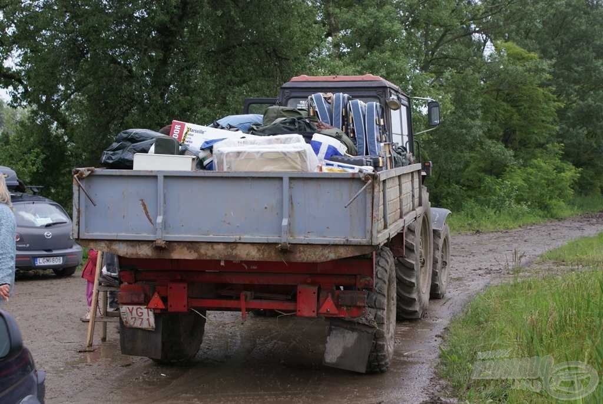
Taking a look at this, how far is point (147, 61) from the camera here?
17.6 meters

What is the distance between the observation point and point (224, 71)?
61.4 ft

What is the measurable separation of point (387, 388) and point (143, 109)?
1254 cm

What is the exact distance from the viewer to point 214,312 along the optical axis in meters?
10.7

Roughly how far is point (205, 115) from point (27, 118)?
611cm

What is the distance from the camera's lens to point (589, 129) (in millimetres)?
34375

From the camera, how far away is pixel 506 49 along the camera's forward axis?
1179 inches

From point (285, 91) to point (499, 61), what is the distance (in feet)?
67.4

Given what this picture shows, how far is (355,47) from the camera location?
23.3m

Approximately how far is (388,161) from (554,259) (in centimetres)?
732

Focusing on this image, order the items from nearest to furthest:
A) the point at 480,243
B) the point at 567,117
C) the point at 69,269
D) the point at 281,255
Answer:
1. the point at 281,255
2. the point at 69,269
3. the point at 480,243
4. the point at 567,117

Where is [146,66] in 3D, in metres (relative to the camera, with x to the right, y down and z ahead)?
(-3.46, -3.01, 17.72)

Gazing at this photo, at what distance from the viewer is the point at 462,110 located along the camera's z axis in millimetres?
28266

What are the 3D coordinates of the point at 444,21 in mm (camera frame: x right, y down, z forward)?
(4825, -6063, 26750)

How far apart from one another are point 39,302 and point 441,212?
608cm

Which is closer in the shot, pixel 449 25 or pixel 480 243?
pixel 480 243

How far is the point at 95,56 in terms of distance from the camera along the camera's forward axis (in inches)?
690

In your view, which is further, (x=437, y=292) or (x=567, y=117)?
(x=567, y=117)

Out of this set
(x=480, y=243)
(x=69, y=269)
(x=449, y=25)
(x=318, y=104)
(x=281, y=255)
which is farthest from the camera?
(x=449, y=25)

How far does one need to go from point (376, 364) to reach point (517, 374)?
1412 millimetres

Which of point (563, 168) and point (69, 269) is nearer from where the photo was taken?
point (69, 269)

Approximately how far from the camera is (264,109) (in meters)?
11.0

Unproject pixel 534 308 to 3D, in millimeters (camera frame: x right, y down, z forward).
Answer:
(2246, 1022, 7668)
